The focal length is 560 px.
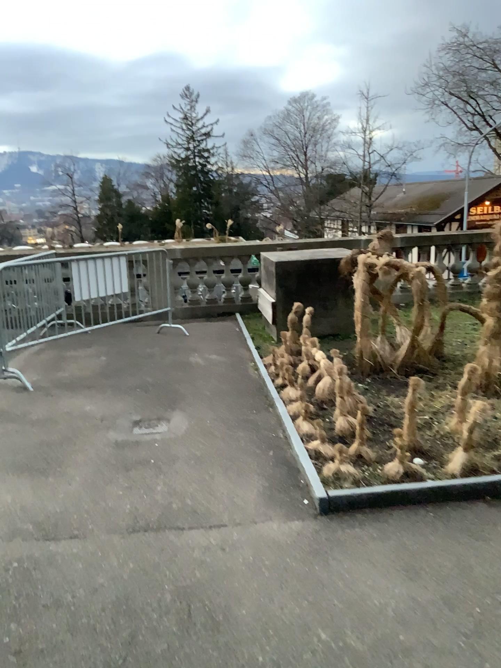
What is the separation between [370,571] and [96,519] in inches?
54.2

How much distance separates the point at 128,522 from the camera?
9.17ft

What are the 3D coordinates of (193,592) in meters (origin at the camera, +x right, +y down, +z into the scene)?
(-0.23, 1.08, 2.26)

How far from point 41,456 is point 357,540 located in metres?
2.14

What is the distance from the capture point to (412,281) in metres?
4.69

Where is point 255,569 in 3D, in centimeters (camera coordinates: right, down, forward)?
(3, 104, 240)

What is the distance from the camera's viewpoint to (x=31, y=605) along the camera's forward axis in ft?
7.24

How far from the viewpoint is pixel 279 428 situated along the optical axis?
13.0ft

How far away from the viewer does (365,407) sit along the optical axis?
12.8 ft

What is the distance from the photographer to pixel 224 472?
333 centimetres

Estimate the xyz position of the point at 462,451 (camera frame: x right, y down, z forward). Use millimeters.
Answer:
(1198, 704, 3133)

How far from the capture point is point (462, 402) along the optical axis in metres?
3.46

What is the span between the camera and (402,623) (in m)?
2.05

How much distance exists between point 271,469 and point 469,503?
1.12m

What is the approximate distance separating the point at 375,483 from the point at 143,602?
53.0 inches

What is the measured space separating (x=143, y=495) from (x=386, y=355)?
261 centimetres

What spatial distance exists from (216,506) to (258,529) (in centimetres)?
32

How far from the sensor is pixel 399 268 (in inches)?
192
